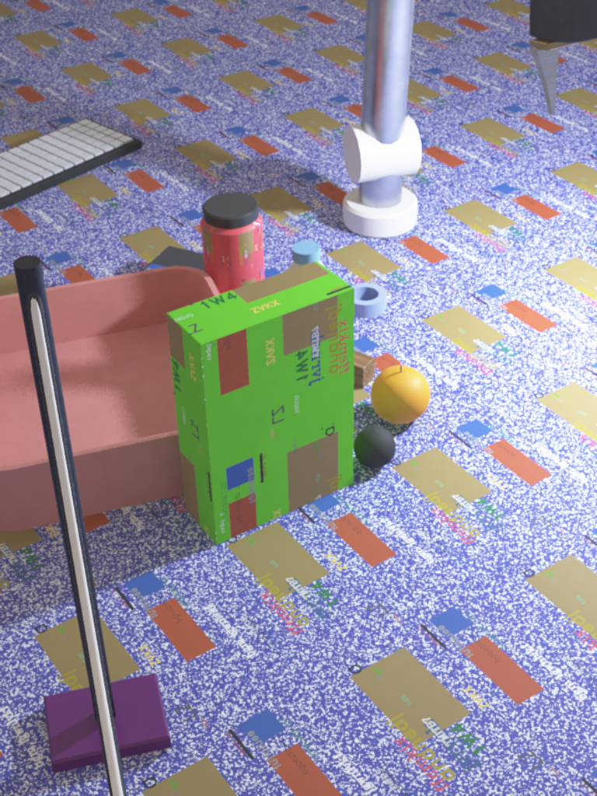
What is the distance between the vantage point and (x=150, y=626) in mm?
1100

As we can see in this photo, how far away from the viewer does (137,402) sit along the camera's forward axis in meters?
1.363

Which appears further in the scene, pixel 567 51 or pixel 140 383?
pixel 567 51

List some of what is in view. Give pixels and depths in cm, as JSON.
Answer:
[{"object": "jar", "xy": [232, 240], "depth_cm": 140.3}, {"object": "box", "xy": [264, 398], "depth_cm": 111.9}]

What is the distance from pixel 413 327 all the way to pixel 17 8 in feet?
4.372

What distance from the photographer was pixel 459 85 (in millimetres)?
2058

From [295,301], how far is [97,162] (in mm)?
835

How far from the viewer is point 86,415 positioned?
52.98 inches

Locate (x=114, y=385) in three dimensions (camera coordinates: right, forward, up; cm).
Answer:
(-20.5, 138.9, 1.3)

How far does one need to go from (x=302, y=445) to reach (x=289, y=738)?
0.955 ft

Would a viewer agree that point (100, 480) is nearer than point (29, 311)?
No

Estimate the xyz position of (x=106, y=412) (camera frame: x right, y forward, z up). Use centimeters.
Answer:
(-20.7, 134.9, -1.6)

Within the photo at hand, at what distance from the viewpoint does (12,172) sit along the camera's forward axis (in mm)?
1799

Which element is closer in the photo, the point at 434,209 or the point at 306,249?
the point at 306,249

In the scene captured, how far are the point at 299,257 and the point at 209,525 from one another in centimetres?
31.4

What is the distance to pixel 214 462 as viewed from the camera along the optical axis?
1.124m

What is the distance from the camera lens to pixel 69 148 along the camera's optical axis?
1.855 metres

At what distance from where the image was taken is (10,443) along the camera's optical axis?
4.295 feet
